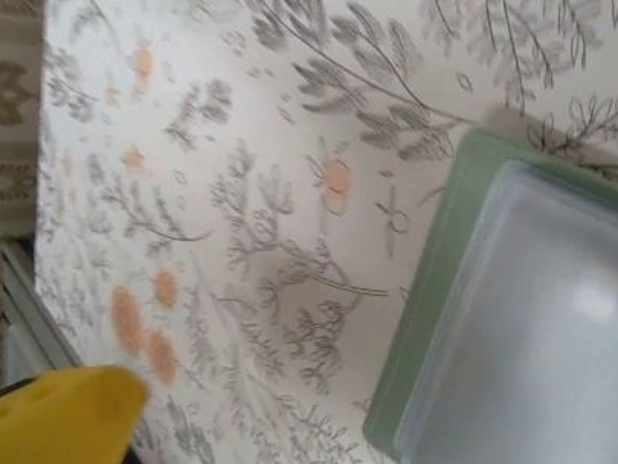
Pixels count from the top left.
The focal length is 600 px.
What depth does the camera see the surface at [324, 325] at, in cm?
Approximately 20.9 cm
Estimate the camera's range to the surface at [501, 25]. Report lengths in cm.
Approximately 14.9 cm
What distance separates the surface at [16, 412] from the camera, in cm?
Approximately 18.1 cm
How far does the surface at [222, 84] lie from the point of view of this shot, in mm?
Approximately 243 mm
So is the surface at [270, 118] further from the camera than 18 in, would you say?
No
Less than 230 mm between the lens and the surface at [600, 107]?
Yes
